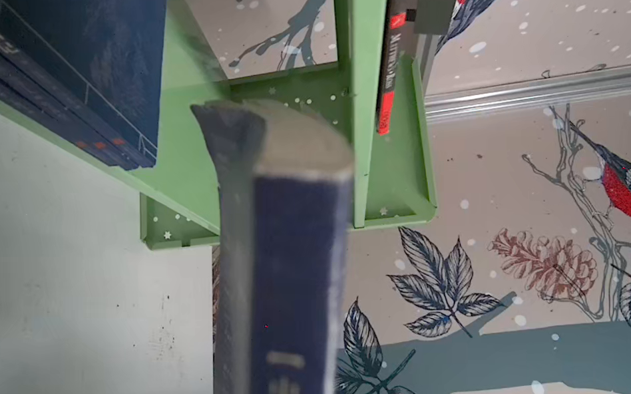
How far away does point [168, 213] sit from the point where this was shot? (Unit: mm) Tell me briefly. 558 mm.
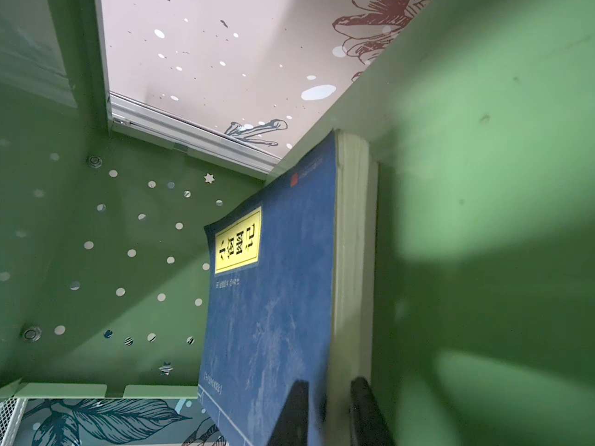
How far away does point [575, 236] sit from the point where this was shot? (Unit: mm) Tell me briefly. 67 mm.
